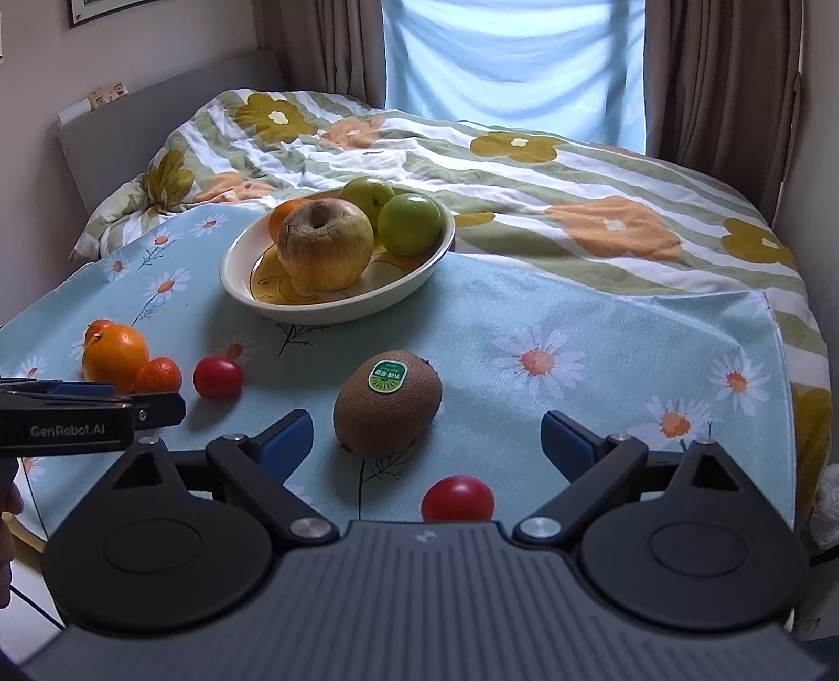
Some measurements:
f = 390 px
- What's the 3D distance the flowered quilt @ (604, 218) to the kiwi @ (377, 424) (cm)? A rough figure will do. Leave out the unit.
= 70
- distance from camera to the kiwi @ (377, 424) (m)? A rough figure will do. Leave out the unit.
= 0.19
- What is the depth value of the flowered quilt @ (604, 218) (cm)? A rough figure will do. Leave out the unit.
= 71
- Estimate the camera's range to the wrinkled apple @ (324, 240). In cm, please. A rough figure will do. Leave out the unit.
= 26
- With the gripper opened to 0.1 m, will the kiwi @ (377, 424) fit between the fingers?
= Yes
